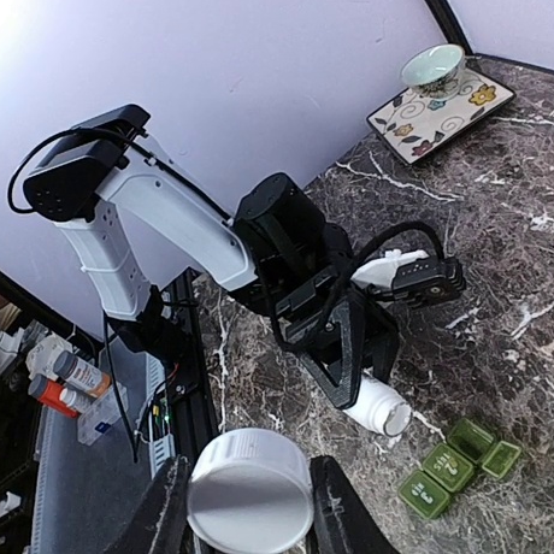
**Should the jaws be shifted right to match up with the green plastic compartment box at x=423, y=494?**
yes

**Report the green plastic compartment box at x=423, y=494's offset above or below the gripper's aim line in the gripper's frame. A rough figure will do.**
down by 20 cm

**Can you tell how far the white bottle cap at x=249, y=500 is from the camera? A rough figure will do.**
8 cm

